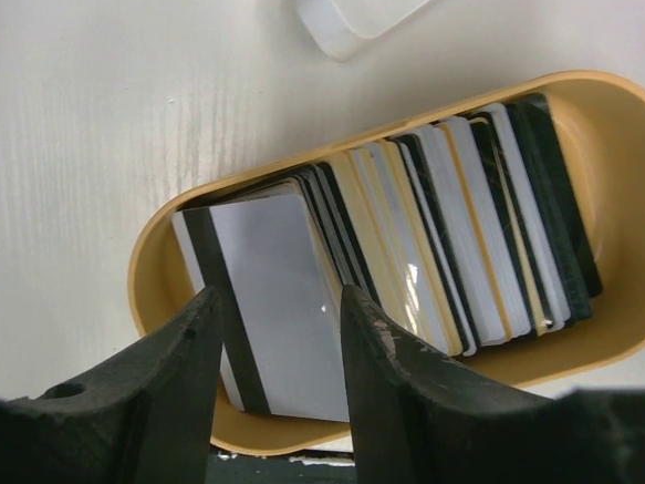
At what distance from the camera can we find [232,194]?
17.4cm

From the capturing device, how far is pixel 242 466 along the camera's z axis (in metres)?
0.22

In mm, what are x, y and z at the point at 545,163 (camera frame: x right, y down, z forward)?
(78, -28, 173)

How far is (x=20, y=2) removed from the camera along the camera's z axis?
178mm

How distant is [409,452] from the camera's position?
0.226ft

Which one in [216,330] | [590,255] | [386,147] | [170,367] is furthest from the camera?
[590,255]

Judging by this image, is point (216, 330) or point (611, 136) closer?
point (216, 330)

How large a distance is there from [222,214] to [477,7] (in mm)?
126

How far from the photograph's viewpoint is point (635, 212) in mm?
185

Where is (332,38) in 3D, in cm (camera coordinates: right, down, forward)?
(0.3, -7.0, 16.4)

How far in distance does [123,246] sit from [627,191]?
20.1cm

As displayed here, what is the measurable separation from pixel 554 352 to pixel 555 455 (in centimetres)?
15.8

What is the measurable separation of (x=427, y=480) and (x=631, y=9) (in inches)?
8.01

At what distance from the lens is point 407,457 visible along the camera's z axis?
0.229 ft

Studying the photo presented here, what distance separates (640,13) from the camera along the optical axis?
19.0 centimetres

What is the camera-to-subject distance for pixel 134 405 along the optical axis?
6.4cm

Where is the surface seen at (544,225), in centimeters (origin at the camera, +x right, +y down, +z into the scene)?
(7.9, -0.6, 17.6)

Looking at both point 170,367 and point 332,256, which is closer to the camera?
point 170,367

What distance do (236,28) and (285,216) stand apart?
0.08m

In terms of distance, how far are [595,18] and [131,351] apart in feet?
0.67

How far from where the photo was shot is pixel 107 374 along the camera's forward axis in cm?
8.0

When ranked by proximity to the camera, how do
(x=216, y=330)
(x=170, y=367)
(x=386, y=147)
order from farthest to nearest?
(x=386, y=147), (x=216, y=330), (x=170, y=367)
